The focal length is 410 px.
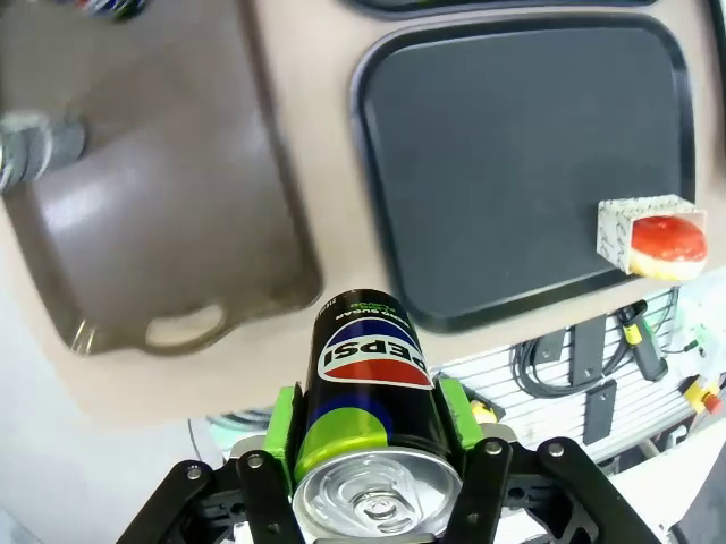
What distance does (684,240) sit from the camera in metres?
0.28

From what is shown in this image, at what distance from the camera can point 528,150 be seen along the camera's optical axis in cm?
31.9

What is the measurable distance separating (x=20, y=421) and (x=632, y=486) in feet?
7.78

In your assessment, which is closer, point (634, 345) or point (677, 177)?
point (677, 177)

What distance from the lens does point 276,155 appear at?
30.9 centimetres

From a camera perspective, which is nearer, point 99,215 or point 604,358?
point 99,215

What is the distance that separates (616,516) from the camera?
73 mm

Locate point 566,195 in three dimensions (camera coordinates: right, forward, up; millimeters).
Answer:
(185, 337, 74)

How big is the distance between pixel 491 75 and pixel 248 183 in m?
0.21

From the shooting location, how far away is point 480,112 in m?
0.30

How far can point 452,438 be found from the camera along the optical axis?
125 millimetres

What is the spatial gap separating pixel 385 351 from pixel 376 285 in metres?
0.21

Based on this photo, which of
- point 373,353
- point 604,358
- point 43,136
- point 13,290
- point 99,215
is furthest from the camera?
point 604,358

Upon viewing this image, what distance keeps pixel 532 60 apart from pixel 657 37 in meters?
0.15

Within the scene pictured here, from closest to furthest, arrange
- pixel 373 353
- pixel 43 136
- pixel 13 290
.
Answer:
1. pixel 373 353
2. pixel 43 136
3. pixel 13 290

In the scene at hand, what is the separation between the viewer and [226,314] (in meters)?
0.35

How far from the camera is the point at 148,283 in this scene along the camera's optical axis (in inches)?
13.64

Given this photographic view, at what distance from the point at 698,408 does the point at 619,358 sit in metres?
0.33

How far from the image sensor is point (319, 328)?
193mm

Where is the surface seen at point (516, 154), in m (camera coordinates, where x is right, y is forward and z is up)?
(0.130, 0.321, 0.104)

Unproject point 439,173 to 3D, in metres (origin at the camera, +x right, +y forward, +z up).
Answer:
(0.063, 0.325, 0.084)

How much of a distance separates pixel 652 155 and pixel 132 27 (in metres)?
0.49
